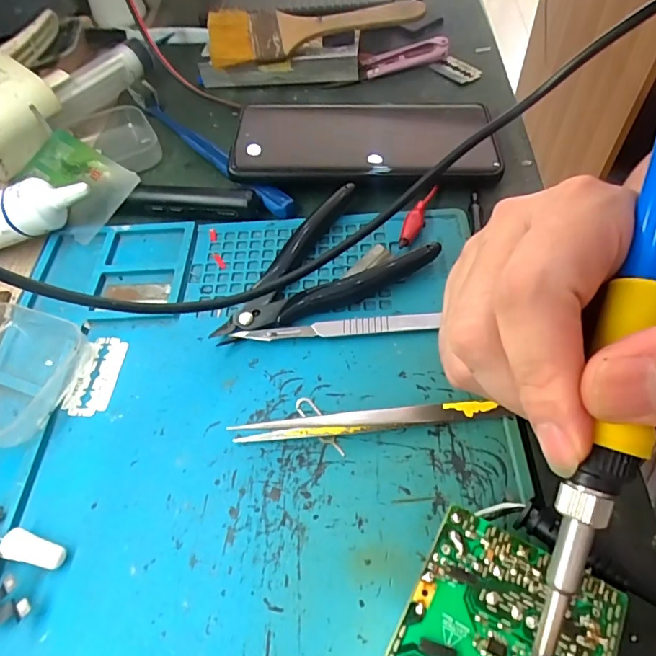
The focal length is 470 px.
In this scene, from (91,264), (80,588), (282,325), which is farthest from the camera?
(91,264)

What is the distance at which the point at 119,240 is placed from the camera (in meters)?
0.281

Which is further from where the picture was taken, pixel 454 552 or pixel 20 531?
pixel 20 531

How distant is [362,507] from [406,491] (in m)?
0.019

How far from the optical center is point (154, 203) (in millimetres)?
287

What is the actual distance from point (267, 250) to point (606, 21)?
0.887 m

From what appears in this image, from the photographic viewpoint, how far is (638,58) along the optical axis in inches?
27.62

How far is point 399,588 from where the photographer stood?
0.170 metres

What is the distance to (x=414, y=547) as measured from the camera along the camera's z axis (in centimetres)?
17.7

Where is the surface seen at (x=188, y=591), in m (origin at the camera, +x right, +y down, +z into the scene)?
(-0.052, 0.098, 0.175)

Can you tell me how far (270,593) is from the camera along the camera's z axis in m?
0.172

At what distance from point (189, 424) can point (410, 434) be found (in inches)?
3.87

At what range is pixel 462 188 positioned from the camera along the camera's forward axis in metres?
0.282

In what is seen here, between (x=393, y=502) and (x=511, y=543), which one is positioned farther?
(x=393, y=502)

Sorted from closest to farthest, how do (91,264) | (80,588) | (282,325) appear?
(80,588), (282,325), (91,264)

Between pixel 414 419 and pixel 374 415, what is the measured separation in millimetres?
17

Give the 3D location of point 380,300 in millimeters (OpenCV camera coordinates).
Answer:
(27, -14, 243)

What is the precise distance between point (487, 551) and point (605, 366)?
0.253ft

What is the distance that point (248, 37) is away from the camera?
1.161 feet

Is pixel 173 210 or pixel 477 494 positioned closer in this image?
pixel 477 494

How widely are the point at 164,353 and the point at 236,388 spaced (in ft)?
0.144

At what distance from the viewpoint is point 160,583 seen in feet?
0.582

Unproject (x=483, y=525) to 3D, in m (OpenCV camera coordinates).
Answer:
(0.052, 0.066, 0.157)
